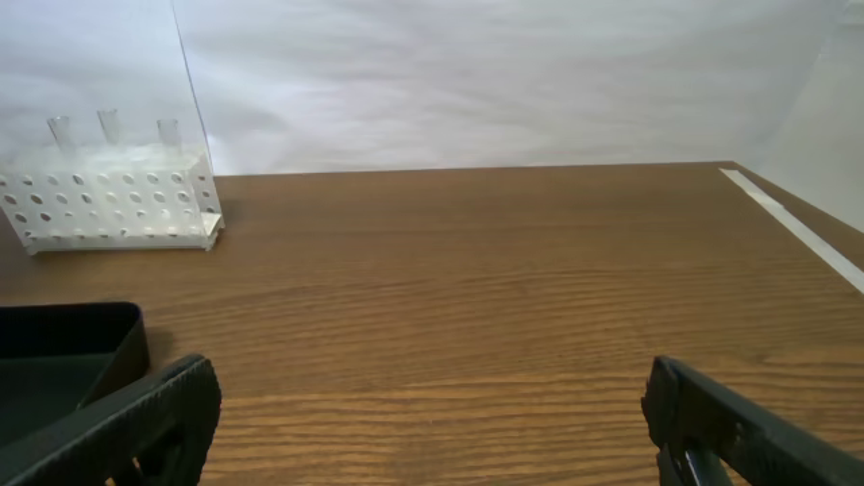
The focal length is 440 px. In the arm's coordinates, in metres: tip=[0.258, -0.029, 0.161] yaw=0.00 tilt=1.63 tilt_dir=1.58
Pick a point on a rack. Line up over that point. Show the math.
Rack: pixel (116, 203)
Spot straight below the gripper: below the picture
Offset right in the picture: about -0.319 m
Offset up in the picture: about 0.287 m
Picture right, in the arm's axes = (cos(yaw), sin(yaw)) = (cos(0.00), sin(0.00)) = (1.000, 0.000)
Picture up, in the arm's axes = (-sin(yaw), cos(yaw)) = (0.000, 1.000)
Move = offset right * picture right + offset up * picture up = -0.319 * (1.000, 0.000) + 0.287 * (0.000, 1.000) = (-0.319, 0.287) m
Goal = tip + move = (0.258, -0.029) + (-0.319, 0.287) = (-0.061, 0.258) m
Distance to move = sqrt((-0.319)^2 + 0.287^2) = 0.429 m
Lined up before the move (within 0.02 m)? 0.429 >= 0.02, so no
